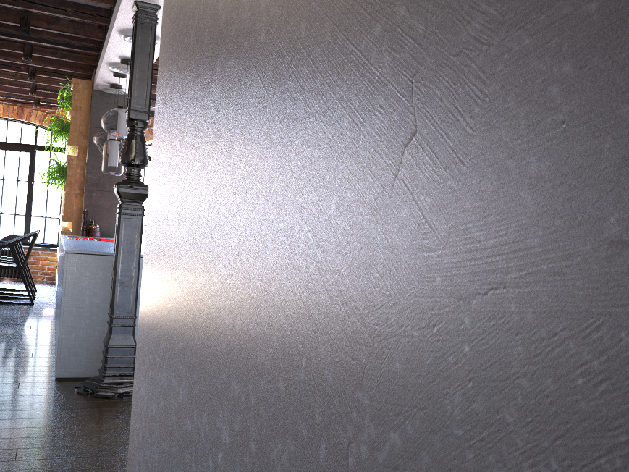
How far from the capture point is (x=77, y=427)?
10.6ft

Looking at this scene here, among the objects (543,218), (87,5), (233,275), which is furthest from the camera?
(87,5)

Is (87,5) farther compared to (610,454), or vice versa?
(87,5)

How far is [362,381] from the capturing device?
0.63 m

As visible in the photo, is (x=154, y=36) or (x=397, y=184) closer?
(x=397, y=184)

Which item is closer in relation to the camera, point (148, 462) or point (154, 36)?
point (148, 462)

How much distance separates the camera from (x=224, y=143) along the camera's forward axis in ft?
4.09

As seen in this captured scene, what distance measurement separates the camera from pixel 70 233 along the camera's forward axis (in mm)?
7040

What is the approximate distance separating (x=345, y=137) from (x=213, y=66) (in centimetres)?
77

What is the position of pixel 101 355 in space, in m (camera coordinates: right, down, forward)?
(-1.40, 0.79, 4.23)

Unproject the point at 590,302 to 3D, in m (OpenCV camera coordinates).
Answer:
(0.16, 0.04, 0.37)

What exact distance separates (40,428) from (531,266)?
10.7 ft

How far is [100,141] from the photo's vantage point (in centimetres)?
645

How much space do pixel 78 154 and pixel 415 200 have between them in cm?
705

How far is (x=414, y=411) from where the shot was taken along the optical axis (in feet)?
1.78

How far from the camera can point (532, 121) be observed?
43 centimetres

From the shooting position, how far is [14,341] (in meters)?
5.22

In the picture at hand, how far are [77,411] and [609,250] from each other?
3593 millimetres

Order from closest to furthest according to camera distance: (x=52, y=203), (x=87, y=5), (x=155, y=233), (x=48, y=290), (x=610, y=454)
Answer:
1. (x=610, y=454)
2. (x=155, y=233)
3. (x=87, y=5)
4. (x=48, y=290)
5. (x=52, y=203)

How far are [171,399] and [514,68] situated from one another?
1321 millimetres

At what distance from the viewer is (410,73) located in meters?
0.59

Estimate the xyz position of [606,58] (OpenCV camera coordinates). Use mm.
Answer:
(172, -105, 379)

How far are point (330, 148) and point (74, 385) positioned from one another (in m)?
3.76
